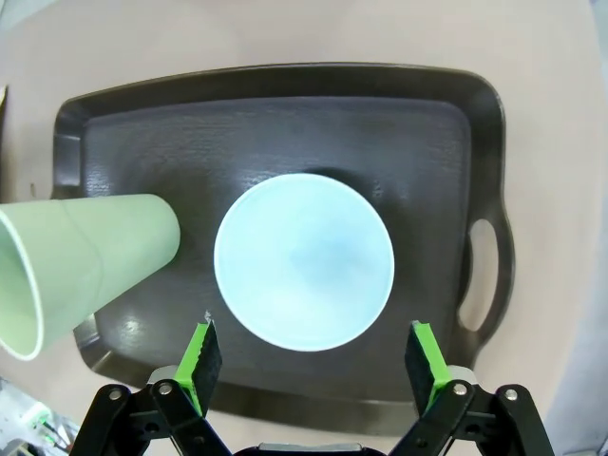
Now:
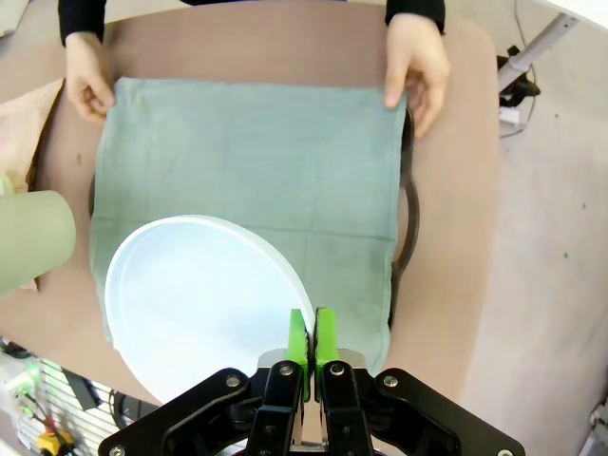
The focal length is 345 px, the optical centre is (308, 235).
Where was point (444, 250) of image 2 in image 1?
[532, 300]
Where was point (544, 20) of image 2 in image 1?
out of view
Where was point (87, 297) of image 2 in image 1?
[75, 355]
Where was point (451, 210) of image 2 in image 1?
[547, 245]
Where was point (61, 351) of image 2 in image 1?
[62, 404]
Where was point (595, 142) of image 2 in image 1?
out of view
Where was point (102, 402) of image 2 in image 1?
hidden
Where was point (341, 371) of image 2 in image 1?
on the gripper
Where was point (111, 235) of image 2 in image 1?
hidden
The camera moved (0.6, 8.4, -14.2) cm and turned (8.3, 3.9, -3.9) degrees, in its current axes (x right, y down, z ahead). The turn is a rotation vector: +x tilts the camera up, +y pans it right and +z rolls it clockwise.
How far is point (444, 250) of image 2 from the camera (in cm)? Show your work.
In image 1: (532, 300)
Lens distortion: too large to triangulate
Depth by eye ≈ 38.6 cm
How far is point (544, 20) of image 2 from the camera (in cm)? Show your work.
In image 1: out of view, so can't triangulate
Depth by eye ≈ 110.2 cm
